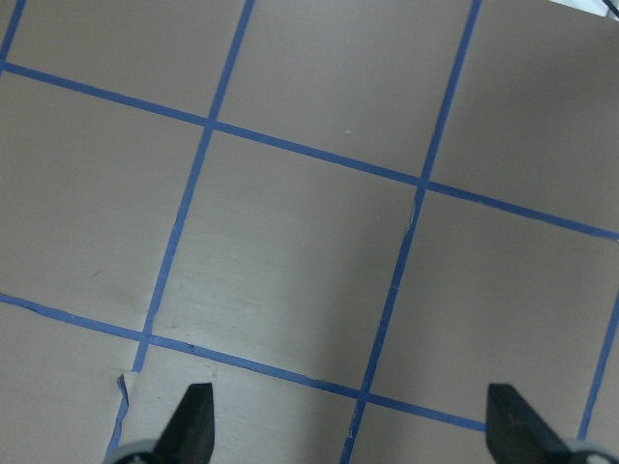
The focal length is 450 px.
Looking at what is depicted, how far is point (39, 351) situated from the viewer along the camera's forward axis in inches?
18.49

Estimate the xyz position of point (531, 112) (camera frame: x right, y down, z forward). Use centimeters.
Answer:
(23.0, -12.6, 47.2)

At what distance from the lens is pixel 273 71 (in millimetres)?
471

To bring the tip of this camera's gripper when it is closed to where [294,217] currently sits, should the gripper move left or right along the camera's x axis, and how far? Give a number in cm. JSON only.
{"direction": "left", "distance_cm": 3.2}

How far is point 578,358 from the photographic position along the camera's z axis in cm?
47.4

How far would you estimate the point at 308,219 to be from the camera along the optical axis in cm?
47.1

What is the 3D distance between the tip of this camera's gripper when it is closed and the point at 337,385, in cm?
32.8

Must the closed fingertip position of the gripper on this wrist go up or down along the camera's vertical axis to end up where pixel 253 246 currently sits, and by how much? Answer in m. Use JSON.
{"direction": "up", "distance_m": 0.042}

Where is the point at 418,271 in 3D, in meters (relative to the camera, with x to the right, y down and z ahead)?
(0.110, 0.042, 0.472)

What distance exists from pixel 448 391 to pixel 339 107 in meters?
0.321

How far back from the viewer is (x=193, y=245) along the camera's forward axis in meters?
0.471

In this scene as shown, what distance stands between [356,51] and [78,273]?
37.4cm

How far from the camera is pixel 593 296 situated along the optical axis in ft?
1.553

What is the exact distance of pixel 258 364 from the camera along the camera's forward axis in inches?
18.53

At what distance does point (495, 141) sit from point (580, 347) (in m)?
0.237

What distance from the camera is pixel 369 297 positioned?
0.472m

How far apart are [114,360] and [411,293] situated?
32.0 centimetres

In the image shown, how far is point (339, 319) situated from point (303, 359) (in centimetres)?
5.7

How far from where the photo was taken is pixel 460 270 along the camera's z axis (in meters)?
0.472

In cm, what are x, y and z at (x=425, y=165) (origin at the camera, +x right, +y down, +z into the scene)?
(11.7, -6.9, 47.2)

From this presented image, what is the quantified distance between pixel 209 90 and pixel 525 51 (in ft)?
1.104

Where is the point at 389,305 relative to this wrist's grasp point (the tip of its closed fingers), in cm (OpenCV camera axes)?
(6.8, 2.0, 31.1)
